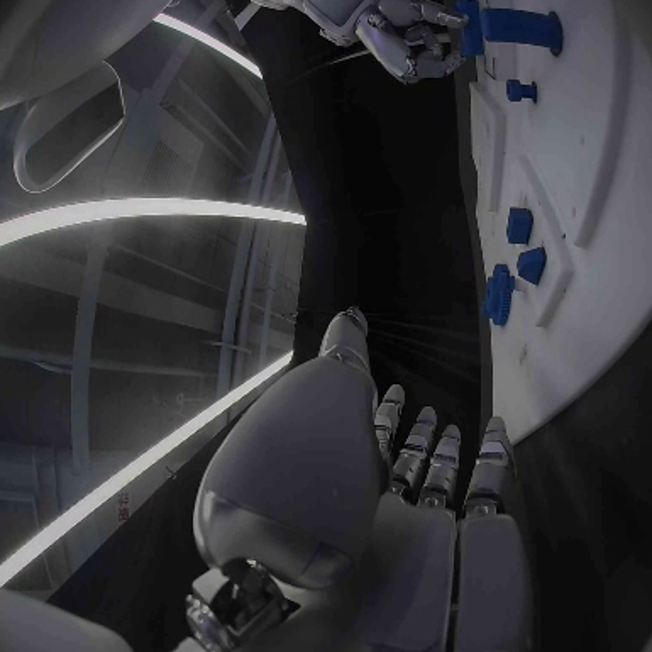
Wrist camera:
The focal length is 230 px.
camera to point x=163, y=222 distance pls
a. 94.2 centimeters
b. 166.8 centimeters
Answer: b
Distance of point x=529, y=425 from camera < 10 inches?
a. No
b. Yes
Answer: b
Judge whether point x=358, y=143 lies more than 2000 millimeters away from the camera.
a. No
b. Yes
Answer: a
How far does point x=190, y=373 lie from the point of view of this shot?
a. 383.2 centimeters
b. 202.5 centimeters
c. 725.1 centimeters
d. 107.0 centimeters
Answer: b
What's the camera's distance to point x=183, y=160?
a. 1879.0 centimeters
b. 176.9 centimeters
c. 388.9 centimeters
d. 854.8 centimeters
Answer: b
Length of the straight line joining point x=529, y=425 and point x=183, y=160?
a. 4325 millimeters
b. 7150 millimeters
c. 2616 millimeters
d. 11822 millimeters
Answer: c
